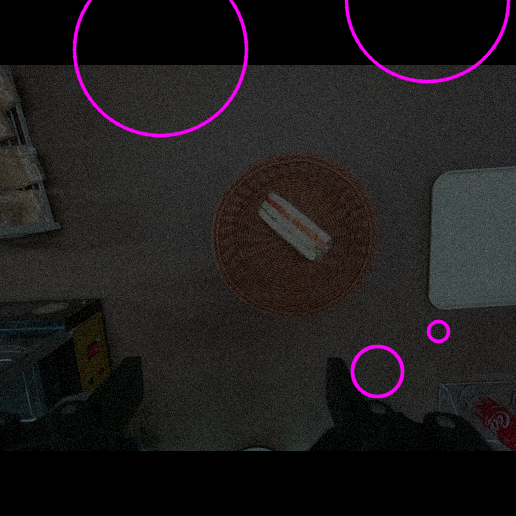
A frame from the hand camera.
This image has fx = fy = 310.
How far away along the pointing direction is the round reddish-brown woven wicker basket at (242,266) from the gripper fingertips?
43.9 centimeters forward.
